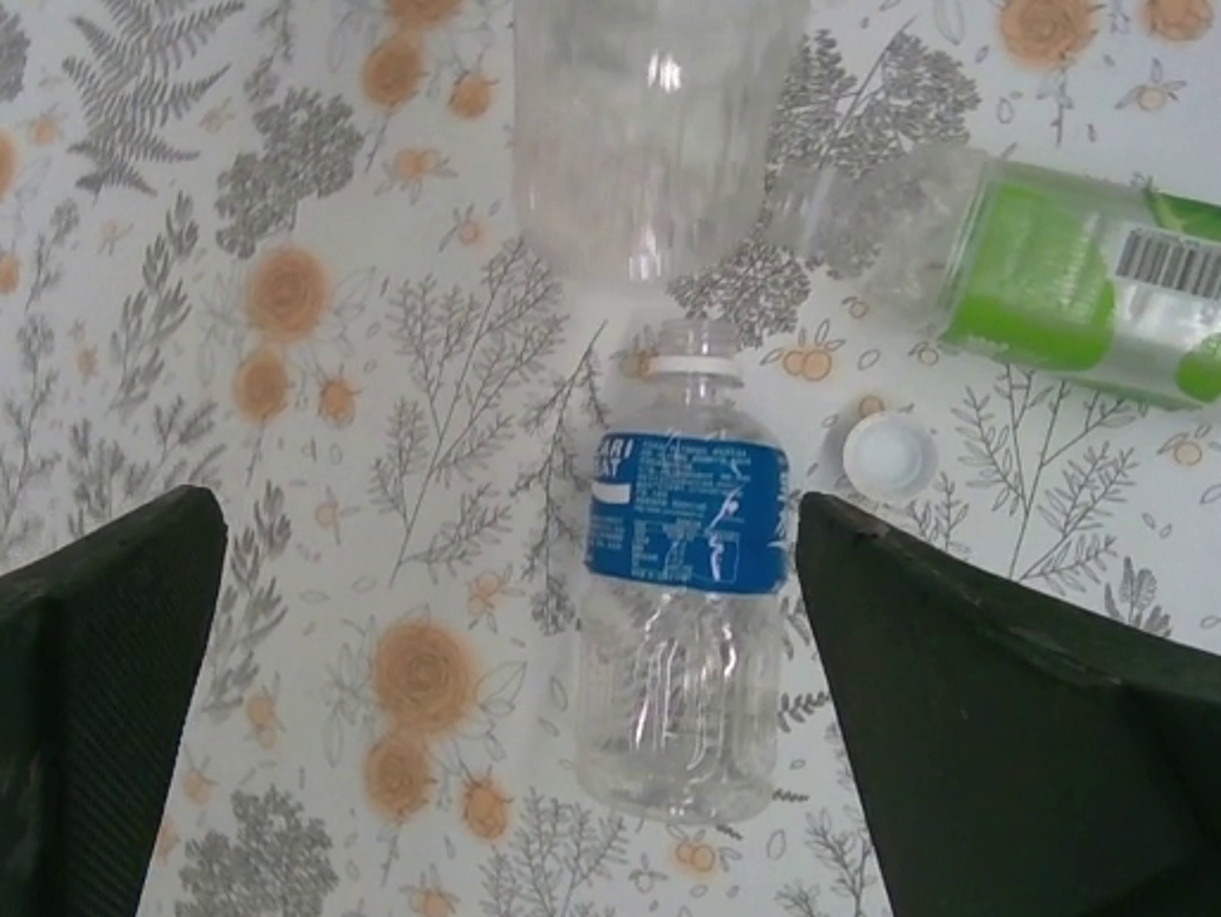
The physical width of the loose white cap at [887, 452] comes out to 30 millimetres.
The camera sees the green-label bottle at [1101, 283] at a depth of 258 millimetres.
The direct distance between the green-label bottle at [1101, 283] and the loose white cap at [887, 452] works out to 87 millimetres.
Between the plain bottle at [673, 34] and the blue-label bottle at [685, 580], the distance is 211 millimetres.
